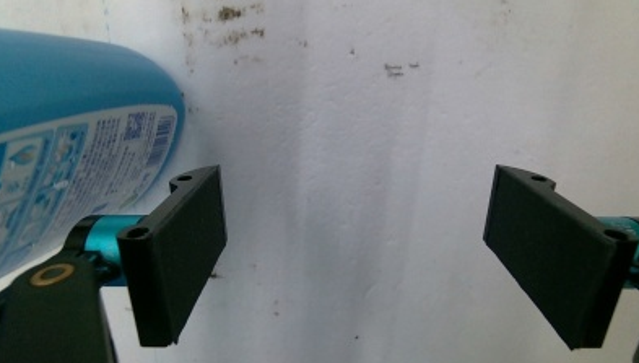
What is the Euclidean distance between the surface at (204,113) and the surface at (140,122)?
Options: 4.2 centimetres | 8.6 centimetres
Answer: 4.2 centimetres
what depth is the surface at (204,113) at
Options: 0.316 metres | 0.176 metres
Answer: 0.176 metres
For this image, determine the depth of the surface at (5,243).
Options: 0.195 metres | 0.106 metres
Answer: 0.106 metres
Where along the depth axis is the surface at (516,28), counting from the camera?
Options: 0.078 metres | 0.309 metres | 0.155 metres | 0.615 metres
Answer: 0.155 metres
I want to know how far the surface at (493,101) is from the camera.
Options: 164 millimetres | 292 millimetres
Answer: 164 millimetres
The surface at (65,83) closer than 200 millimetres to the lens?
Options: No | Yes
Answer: Yes
